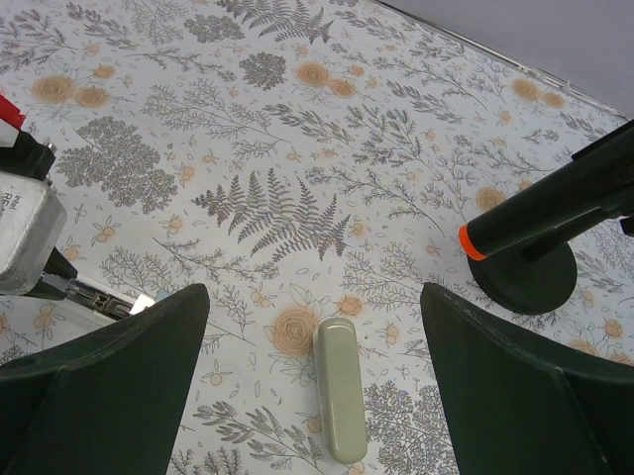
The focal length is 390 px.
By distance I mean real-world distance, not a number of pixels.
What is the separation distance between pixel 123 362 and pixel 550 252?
1.381 feet

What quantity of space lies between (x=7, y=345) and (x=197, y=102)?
0.961ft

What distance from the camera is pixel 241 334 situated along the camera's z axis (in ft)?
1.104

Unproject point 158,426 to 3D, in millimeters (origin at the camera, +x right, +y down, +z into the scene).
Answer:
(-43, 49, 103)

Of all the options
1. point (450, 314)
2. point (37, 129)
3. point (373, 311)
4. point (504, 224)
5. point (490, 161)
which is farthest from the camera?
point (490, 161)

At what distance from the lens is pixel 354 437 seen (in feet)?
0.918

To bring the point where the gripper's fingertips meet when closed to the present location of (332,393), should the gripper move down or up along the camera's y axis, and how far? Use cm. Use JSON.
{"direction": "down", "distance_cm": 9.2}

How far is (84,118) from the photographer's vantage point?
1.324 feet

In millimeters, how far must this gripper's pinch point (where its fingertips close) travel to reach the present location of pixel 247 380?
206

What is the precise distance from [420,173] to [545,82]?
270mm

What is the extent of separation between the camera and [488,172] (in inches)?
17.80

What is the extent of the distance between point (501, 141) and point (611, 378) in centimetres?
47.8

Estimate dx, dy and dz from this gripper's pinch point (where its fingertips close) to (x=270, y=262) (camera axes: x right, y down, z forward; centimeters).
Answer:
(-4.2, 0.1, 21.8)

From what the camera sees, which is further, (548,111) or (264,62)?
(548,111)

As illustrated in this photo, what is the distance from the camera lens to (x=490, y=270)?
381 millimetres

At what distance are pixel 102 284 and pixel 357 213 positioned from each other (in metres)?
0.247

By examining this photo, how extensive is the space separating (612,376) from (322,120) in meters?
0.421

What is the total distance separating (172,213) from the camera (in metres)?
0.374

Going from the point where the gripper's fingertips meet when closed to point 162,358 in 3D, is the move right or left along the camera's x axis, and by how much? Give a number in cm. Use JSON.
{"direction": "left", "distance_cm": 4.1}

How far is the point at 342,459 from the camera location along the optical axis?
0.276 meters

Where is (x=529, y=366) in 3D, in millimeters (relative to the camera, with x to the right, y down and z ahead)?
(41, 24, 74)

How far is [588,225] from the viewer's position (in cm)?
31.5

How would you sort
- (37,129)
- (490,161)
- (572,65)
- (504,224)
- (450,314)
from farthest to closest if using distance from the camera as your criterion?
(572,65) → (490,161) → (37,129) → (504,224) → (450,314)

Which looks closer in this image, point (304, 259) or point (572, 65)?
point (304, 259)

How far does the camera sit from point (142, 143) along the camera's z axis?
1.316 feet

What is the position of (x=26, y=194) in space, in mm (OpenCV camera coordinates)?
(-107, -17, 141)
